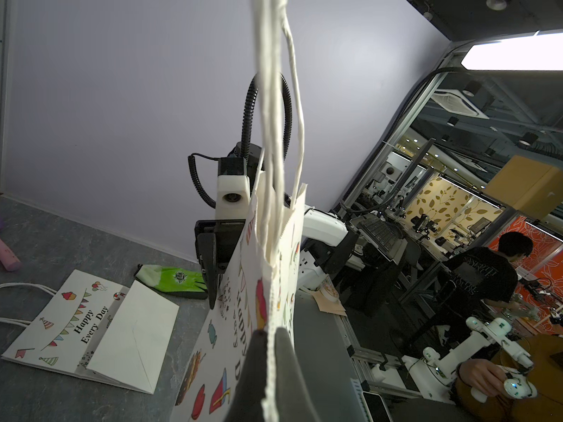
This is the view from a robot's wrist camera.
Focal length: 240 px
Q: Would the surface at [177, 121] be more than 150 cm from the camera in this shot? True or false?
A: False.
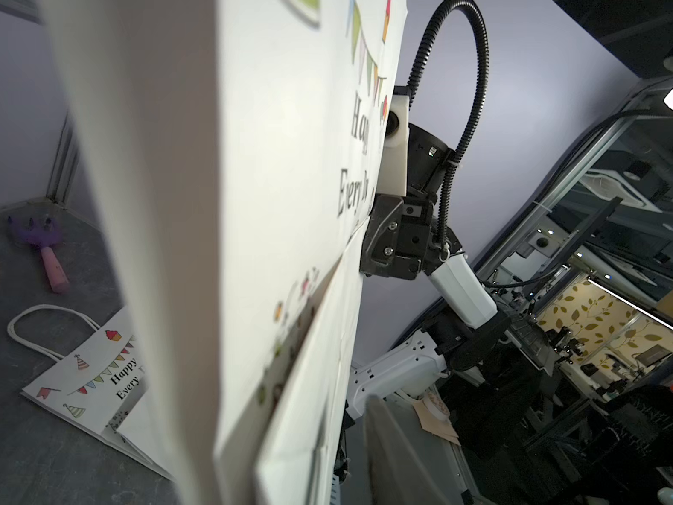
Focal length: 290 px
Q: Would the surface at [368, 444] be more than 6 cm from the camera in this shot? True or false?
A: True.
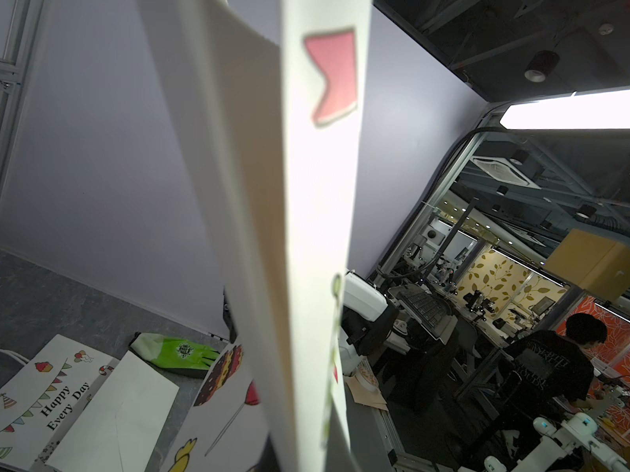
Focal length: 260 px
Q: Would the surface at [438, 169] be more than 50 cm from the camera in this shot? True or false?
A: True.
